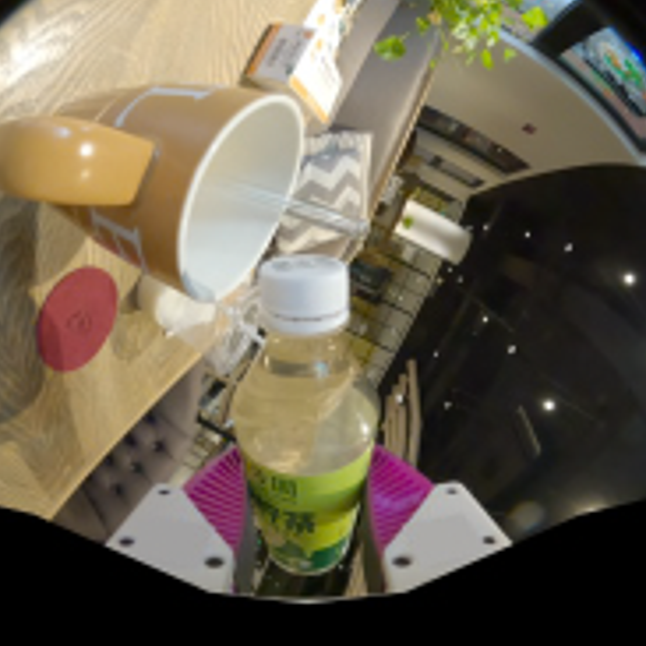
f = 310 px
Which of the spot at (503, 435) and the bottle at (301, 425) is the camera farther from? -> the spot at (503, 435)
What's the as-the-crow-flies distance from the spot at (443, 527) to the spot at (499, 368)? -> approximately 3716 mm
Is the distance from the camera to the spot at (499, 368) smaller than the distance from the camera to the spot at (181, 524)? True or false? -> false
